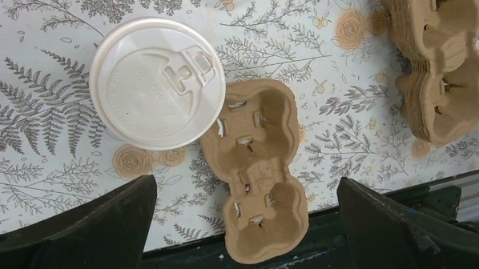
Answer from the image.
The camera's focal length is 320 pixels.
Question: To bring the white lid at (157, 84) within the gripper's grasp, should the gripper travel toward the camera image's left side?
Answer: yes

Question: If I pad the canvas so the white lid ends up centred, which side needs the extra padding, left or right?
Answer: left

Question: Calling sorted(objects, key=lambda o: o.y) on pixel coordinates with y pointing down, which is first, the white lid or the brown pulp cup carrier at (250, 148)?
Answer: the white lid

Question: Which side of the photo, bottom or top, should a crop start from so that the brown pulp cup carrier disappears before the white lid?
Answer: bottom

